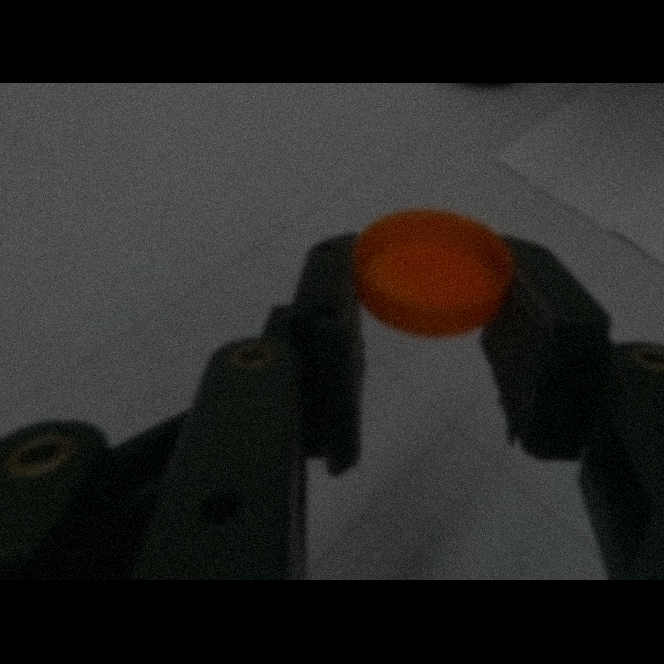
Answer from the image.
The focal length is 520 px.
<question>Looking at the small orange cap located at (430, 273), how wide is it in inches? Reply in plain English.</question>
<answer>Close to 1.2 inches.</answer>
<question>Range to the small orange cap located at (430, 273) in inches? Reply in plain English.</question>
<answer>The camera is 4.1 inches from the small orange cap located at (430, 273).</answer>
